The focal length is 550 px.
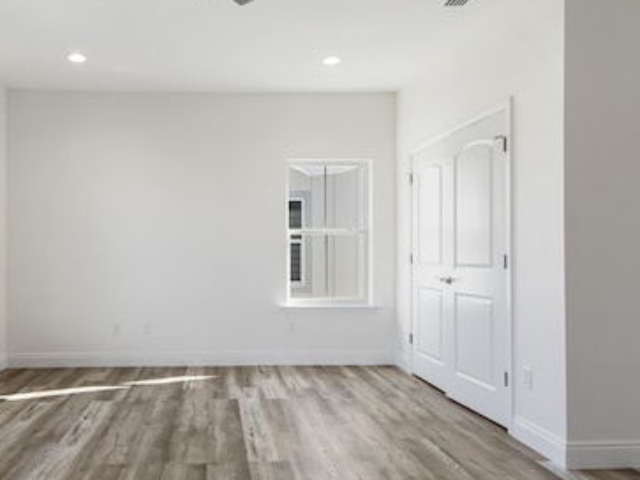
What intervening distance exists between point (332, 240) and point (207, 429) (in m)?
2.81

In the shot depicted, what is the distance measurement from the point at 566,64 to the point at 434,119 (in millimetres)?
1710

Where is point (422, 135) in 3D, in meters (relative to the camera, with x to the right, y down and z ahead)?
(0.88, -0.94, 5.09)

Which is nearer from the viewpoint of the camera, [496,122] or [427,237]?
[496,122]

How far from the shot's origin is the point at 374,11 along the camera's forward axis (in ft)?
12.3

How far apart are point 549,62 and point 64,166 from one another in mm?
4261

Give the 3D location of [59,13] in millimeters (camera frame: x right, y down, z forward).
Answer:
(-1738, -1513, 3459)

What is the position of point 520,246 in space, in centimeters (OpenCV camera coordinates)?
(119, 4, 354)

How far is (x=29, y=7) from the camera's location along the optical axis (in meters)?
3.36

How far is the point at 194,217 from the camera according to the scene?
17.8ft

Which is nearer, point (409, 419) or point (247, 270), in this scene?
point (409, 419)

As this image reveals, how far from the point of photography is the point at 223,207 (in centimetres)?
548

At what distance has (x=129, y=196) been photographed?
17.4 feet

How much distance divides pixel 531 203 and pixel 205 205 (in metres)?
3.12

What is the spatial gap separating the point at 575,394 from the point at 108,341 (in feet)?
13.2

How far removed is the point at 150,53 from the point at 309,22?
4.41 feet

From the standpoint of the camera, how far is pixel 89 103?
524 centimetres

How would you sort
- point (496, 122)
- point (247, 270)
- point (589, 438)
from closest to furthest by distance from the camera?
point (589, 438)
point (496, 122)
point (247, 270)

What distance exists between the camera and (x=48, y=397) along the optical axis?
4063 mm

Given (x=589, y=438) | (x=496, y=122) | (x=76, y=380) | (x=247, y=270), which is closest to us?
(x=589, y=438)

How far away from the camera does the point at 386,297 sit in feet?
18.9

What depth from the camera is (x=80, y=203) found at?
522 centimetres

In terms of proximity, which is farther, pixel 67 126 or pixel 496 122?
pixel 67 126
